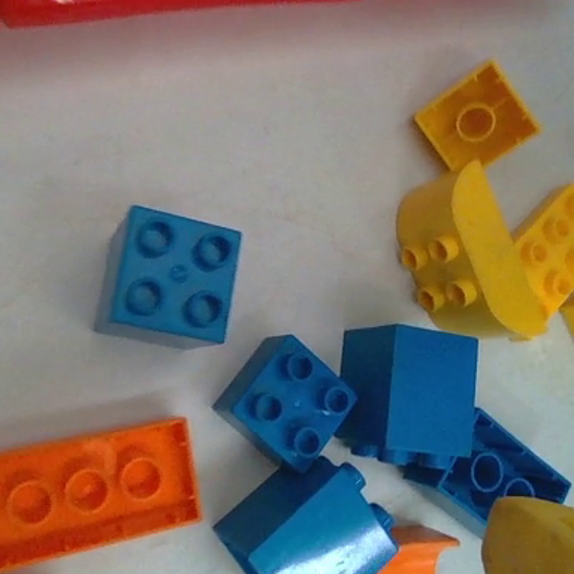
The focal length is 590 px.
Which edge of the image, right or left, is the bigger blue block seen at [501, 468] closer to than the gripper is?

Right

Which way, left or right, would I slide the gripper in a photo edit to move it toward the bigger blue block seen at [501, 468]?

Right

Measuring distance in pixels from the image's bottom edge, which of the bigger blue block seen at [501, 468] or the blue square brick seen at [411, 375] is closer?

The bigger blue block

